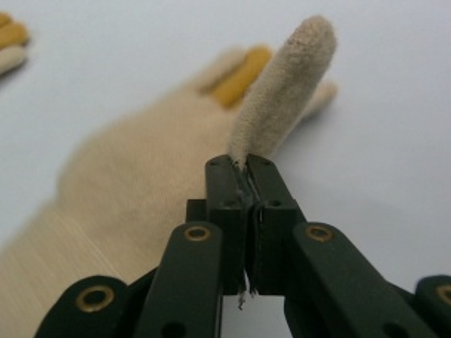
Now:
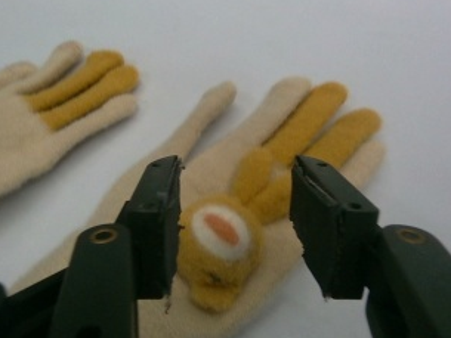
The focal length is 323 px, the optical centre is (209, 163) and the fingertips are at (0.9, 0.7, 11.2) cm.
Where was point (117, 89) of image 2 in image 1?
[5, 43]
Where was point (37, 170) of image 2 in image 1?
out of view
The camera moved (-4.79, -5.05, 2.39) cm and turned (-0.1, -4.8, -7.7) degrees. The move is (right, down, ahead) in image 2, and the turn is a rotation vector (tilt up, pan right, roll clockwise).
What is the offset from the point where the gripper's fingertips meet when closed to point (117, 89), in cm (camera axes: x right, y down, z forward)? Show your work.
Match in image 1: (5, 43)
Lens distortion: small
Without the rotation = (5, 43) rotated by (0.1, 4.8, 7.7) degrees = (58, 24)
Shift in y = 24 − 89 = -65 px
Pixels from centre = 24 − 163 = -139 px
Depth = (focal length × move down − pixels from centre × move ahead) / shift = (323 × (-5.05) − (-139) × 2.39) / (-65) = (-1631.15 − (-332.21)) / (-65) = -1298.94 / (-65) = 20.0 cm
Right of the camera = (x − centre x) × depth / focal length = (117 − 209) × 20.0 / 323 = -5.7 cm
Down from the camera = (y − centre y) × depth / focal length = (89 − 163) × 20.0 / 323 = -4.6 cm
Offset = (right, down, depth) − fingertips = (-5.7, -4.6, 20.0) − (0.9, 0.7, 11.2) = (-6.6, -5.3, 8.8) cm
Between the fingers? no
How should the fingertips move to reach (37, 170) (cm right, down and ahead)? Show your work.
Match in image 1: out of view, so can't triangulate
Estimated depth ≈ 16.6 cm
Right of the camera = (x − centre x) × depth / focal length = (37 − 209) × 16.6 / 323 = -8.8 cm
Down from the camera = (y − centre y) × depth / focal length = (170 − 163) × 16.6 / 323 = 0.4 cm
Offset = (right, down, depth) − fingertips = (-8.8, 0.4, 16.6) − (0.9, 0.7, 11.2) = (-9.7, -0.3, 5.4) cm
Between the fingers? no
